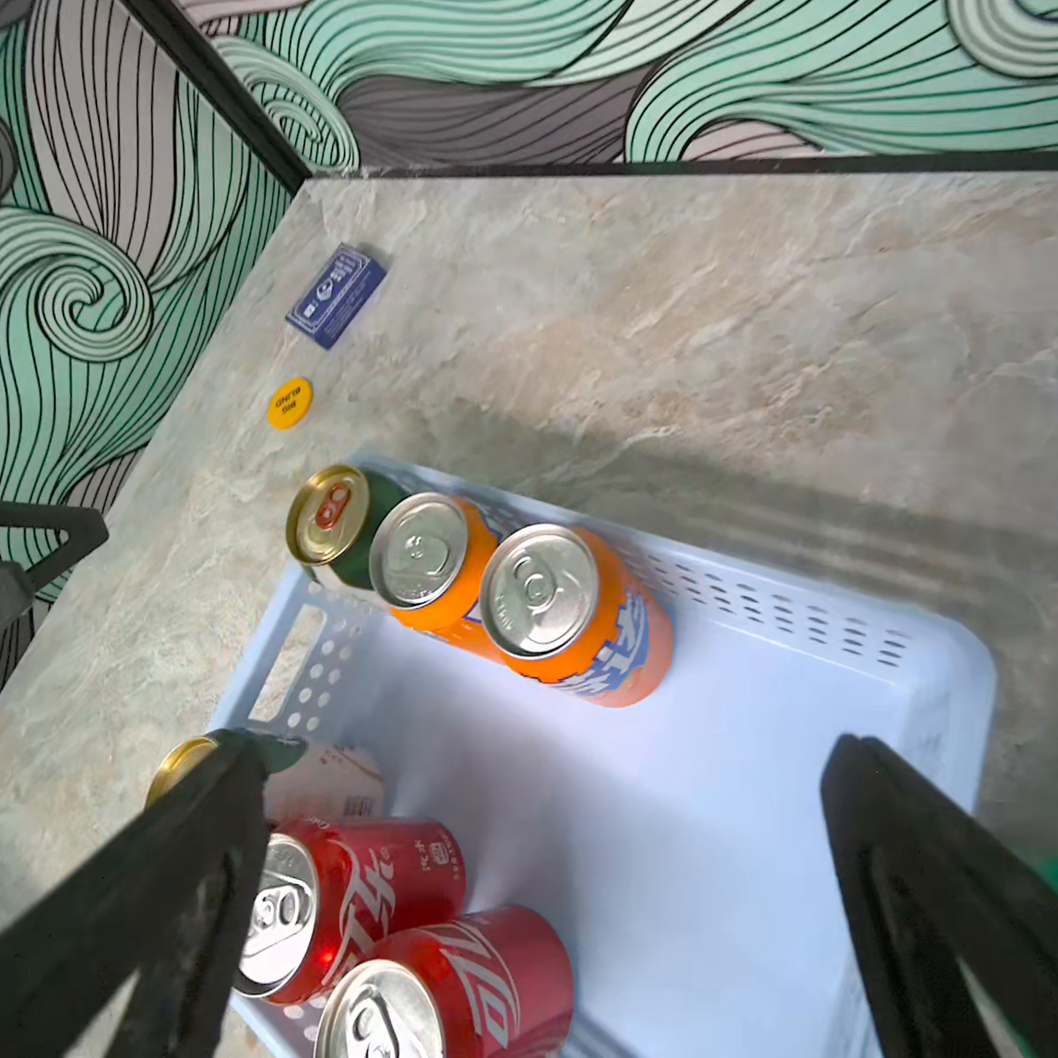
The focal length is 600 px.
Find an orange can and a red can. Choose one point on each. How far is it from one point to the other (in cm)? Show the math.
Orange can: at (431, 547), depth ≈ 27.9 cm
Red can: at (461, 989), depth ≈ 22.5 cm
Offset across the image ≈ 15.5 cm
Depth offset = 27.9 − 22.5 = 5.4 cm
Distance = √(offset across the image² + depth offset²) = √(15.5² + 5.4²) = 16.4 cm
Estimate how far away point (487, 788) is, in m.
0.339
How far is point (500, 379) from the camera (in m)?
0.479
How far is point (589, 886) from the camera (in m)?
0.298
